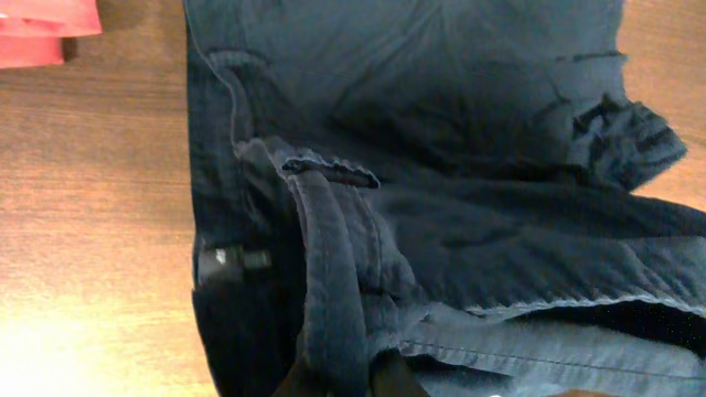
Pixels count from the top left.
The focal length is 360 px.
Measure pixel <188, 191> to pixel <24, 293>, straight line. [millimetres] roughly 133 mm
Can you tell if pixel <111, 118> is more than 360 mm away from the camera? no
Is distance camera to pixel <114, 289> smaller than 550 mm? yes
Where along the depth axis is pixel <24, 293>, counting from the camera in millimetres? roughly 259 mm
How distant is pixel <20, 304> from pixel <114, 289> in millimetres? roughly 60 mm
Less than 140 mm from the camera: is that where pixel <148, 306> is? no
